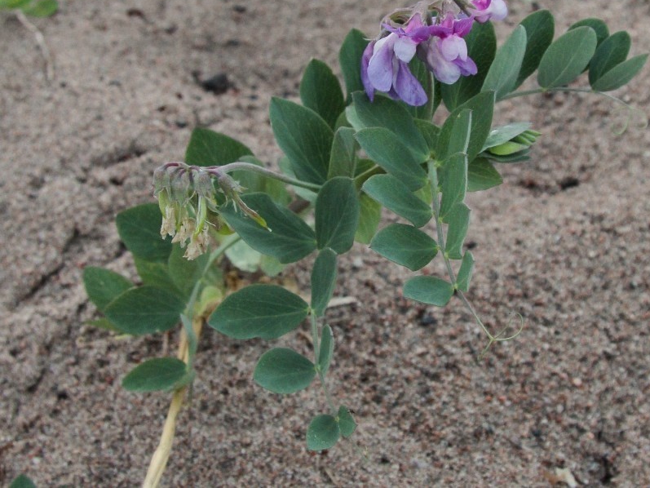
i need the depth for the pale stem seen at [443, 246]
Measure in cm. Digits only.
43.0

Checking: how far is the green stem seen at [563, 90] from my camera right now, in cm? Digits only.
47.7

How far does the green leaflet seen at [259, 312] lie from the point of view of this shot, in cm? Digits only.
46.0

